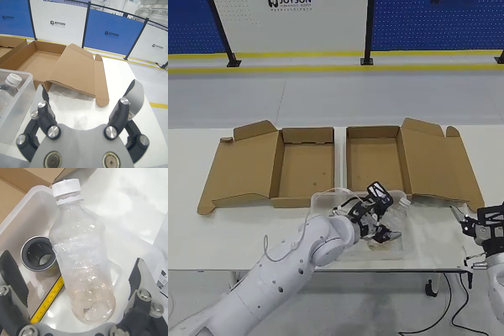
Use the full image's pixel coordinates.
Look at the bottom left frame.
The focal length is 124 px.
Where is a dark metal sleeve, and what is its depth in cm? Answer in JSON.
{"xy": [37, 257], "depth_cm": 20.8}
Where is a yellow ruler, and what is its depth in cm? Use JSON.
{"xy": [48, 300], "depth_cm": 20.4}
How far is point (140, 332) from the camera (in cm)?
6.5
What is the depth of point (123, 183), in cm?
29.7
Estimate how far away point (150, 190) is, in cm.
29.4
